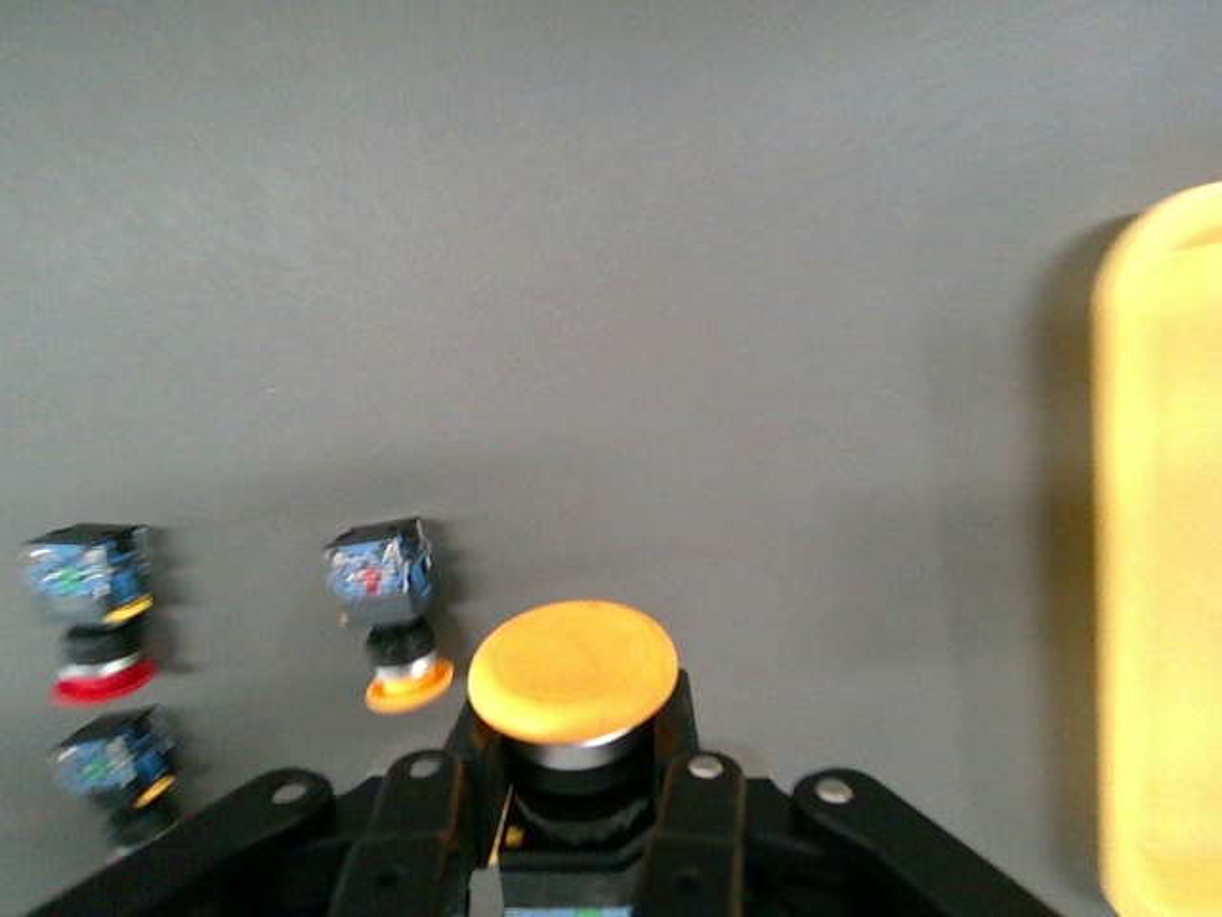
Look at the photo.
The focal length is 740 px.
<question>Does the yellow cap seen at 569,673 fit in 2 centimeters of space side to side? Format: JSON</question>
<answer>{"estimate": false}</answer>
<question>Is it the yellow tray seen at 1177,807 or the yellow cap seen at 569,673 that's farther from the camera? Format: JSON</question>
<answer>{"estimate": "yellow tray"}</answer>
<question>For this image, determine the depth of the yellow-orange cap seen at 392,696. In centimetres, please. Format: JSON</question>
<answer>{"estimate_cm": 33.1}</answer>
